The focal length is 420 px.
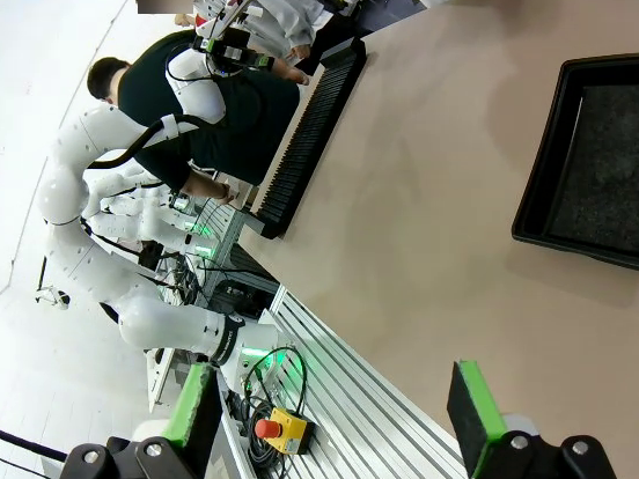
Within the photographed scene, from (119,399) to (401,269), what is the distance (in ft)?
13.430

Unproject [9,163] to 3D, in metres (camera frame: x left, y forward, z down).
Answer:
(3.762, 4.024, -0.954)

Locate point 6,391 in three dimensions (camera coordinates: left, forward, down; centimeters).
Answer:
(279.9, 278.2, 132.9)

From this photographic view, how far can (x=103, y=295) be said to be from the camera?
865mm

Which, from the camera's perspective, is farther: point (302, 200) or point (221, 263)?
point (221, 263)

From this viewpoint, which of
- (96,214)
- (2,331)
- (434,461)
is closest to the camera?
(434,461)

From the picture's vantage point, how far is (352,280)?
584mm

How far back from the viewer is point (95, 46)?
4.049m

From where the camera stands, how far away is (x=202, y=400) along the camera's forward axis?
0.383ft

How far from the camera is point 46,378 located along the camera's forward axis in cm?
327.6

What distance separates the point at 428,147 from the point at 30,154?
5.180 meters

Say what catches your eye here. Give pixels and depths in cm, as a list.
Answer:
- black tray [604, 156]: 28.9 cm

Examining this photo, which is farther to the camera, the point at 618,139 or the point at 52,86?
the point at 52,86

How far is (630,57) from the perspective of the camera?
0.265 metres

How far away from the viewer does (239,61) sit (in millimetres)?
717

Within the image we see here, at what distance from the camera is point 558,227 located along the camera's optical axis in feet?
1.030

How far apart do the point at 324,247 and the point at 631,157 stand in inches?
19.64

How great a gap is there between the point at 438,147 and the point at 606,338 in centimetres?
34.0
